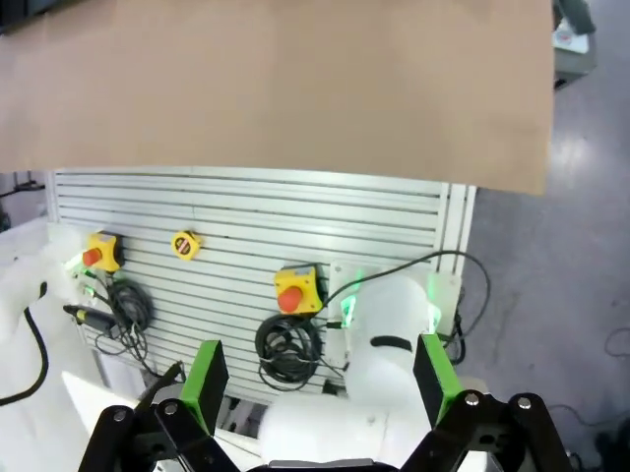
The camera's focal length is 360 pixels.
distance from camera to the point at (193, 333): 81.7 centimeters.
the point at (364, 429) depth estimate: 32.4 centimeters.
distance camera to the point at (471, 299): 137.9 centimeters.
camera range to the point at (265, 120): 47.4 centimeters.
depth reading for the point at (616, 315): 123.3 centimeters.
depth reading for the point at (482, 242): 131.1 centimeters.
the point at (373, 394) / the point at (616, 315) distance: 161.4 centimeters.
